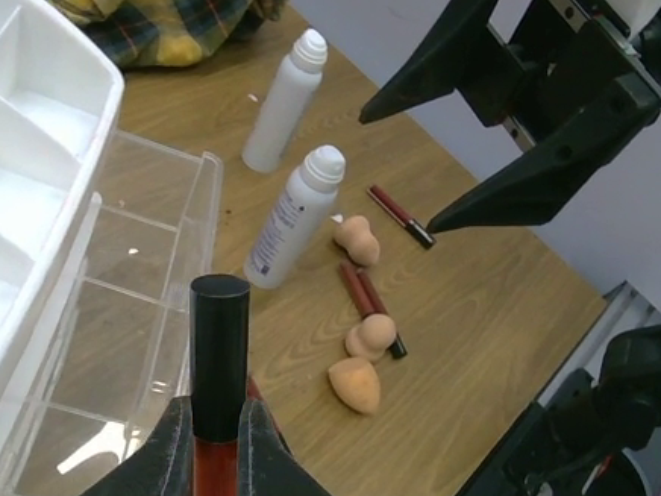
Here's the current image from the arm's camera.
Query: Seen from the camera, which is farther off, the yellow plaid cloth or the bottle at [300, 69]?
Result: the yellow plaid cloth
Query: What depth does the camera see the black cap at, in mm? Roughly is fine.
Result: 131 mm
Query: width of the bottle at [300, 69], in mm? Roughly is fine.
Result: 40 mm
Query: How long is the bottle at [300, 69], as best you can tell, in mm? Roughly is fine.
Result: 157 mm
